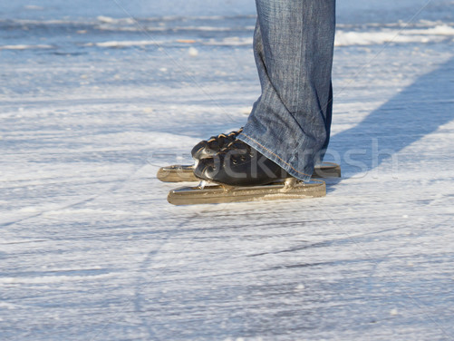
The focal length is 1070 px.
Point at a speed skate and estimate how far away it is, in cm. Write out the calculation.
Location: (189, 173)
Endpoints: (157, 173), (340, 170)
Size in the image = sqrt((340 - 157)^2 + (173 - 170)^2) = 183 px
Real size: about 41.0 cm
Depth = focal length * real size / size in the image = 1070 * 41.0 / 183 = 239.7 cm
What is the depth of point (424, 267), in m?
1.94
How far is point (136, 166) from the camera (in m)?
2.50
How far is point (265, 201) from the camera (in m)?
2.28
